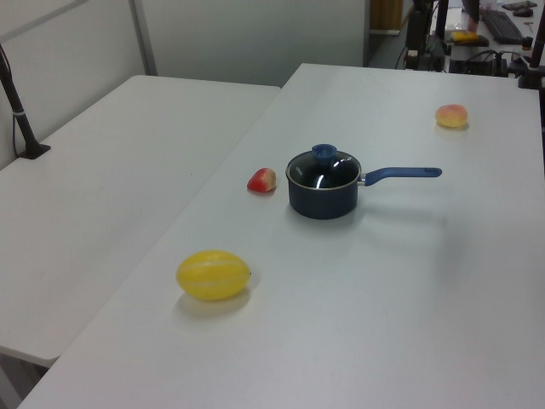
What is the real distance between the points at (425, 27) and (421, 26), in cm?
3.8
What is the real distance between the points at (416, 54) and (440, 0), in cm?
9.6
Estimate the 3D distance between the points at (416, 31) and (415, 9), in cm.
4.6
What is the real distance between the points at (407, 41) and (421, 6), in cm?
6.4
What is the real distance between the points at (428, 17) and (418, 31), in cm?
5.3
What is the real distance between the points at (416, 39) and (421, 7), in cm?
11.3
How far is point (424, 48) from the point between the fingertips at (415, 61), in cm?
4.7
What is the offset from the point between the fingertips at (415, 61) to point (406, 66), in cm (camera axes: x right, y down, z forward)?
-2.6, 1.8, -3.9
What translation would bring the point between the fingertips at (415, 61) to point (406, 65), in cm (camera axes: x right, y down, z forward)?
-2.7, 1.7, -4.0
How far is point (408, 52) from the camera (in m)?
0.938
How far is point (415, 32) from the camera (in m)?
0.896
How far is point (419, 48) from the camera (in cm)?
90.4
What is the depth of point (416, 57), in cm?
93.8
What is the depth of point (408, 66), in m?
0.946
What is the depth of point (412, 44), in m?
0.907
